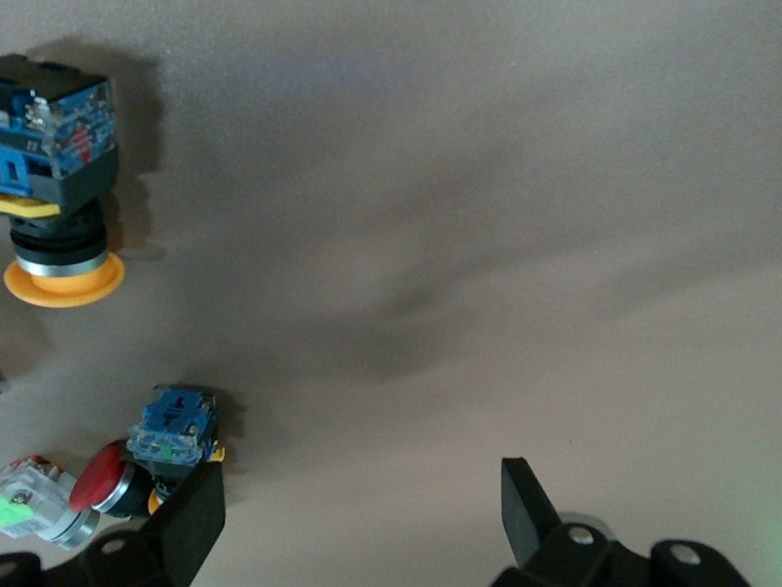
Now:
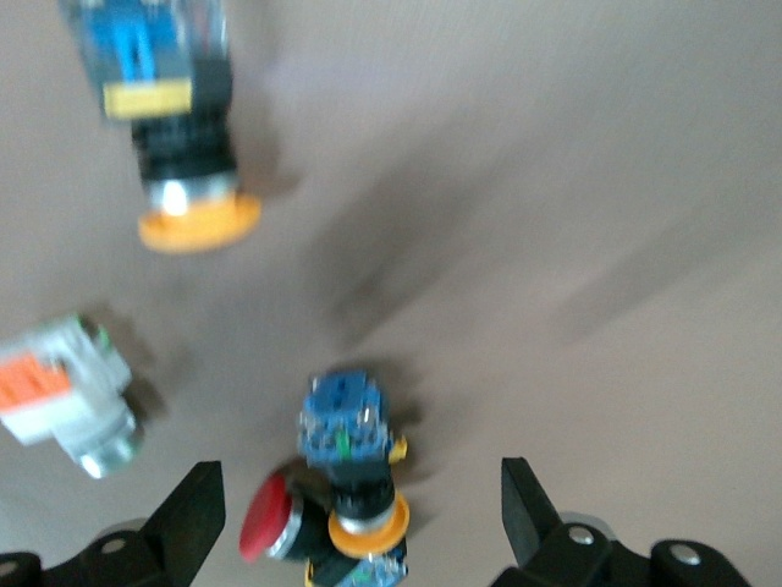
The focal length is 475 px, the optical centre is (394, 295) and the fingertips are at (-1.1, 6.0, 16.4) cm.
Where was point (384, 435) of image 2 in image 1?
[201, 452]
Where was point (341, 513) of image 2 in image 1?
[158, 492]
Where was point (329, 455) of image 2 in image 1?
[153, 455]
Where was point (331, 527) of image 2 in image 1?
[151, 499]
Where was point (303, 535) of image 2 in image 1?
[126, 499]
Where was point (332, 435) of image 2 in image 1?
[157, 444]
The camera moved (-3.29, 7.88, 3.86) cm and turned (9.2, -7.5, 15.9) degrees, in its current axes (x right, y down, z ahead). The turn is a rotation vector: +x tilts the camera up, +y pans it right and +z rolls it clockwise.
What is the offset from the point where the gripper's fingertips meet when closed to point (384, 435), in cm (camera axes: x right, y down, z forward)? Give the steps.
Match in image 1: (201, 452)
Lens distortion: small
With the camera's turn undone = (201, 452) rotated by (-9.2, 7.5, -15.9) degrees = (320, 575)
Parallax in y = 575 - 435 = 140 px
Pixels from centre = 575 - 295 = 280 px
Depth = (focal length * move down - pixels from centre * move ahead) / parallax = (475 * 7.88 - 280 * 3.86) / 140 = (3743 - 1080.8) / 140 = 2662.2 / 140 = 19.0 cm
Right of the camera = (x - centre x) * depth / focal length = (384 - 394) * 19.0 / 475 = -0.4 cm
Down from the camera = (y - centre y) * depth / focal length = (435 - 295) * 19.0 / 475 = 5.6 cm
From the fingertips = (right, down, depth) - fingertips = (-0.4, 5.6, 19.0) - (-1.1, 6.0, 16.4) = (0.7, -0.4, 2.6) cm
Is that point where the fingertips would close? no
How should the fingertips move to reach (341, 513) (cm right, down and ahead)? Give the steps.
Match in image 1: (158, 492)
Lens distortion: small
With the camera's turn undone = (158, 492) rotated by (-9.2, 7.5, -15.9) degrees = (288, 629)
Parallax in y = 629 - 513 = 116 px
Pixels from centre = 629 - 295 = 334 px
Depth = (focal length * move down - pixels from centre * move ahead) / parallax = (475 * 7.88 - 334 * 3.86) / 116 = (3743 - 1289.24) / 116 = 2453.76 / 116 = 21.2 cm
Right of the camera = (x - centre x) * depth / focal length = (341 - 394) * 21.2 / 475 = -2.4 cm
Down from the camera = (y - centre y) * depth / focal length = (513 - 295) * 21.2 / 475 = 9.7 cm
From the fingertips = (right, down, depth) - fingertips = (-2.4, 9.7, 21.2) - (-1.1, 6.0, 16.4) = (-1.3, 3.7, 4.8) cm
Is that point where the fingertips would close? no
